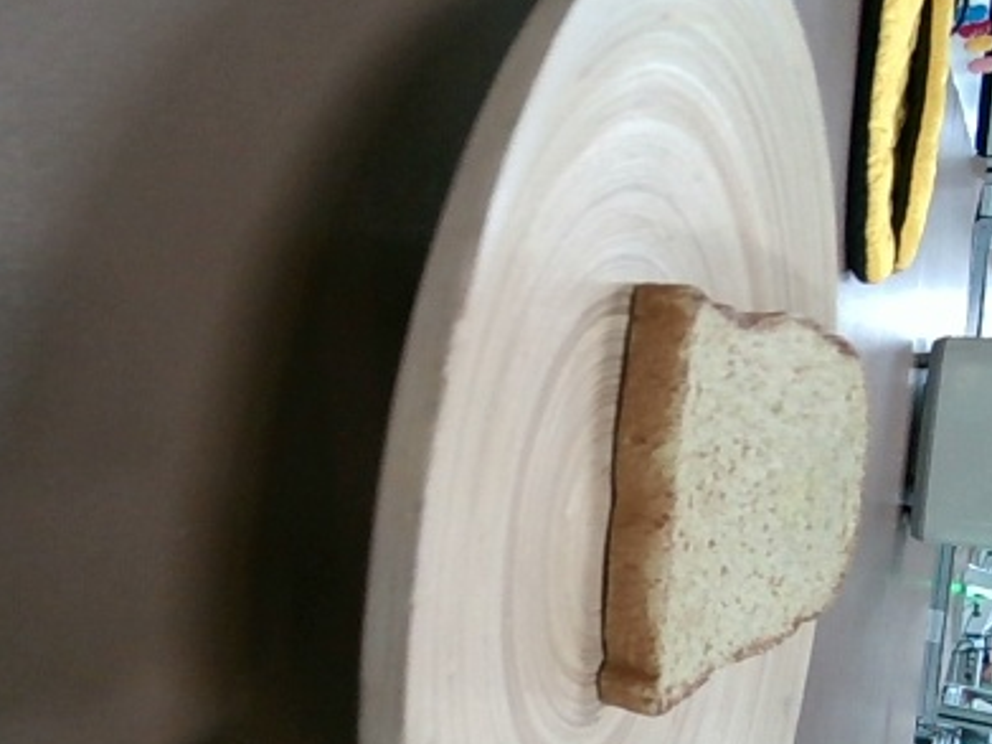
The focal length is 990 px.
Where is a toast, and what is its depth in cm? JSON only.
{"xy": [744, 501], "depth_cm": 30.1}
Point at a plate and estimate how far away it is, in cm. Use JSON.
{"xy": [643, 168], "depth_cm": 24.4}
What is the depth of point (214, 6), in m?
0.146
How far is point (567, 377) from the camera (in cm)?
23.9
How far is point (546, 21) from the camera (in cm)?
16.1
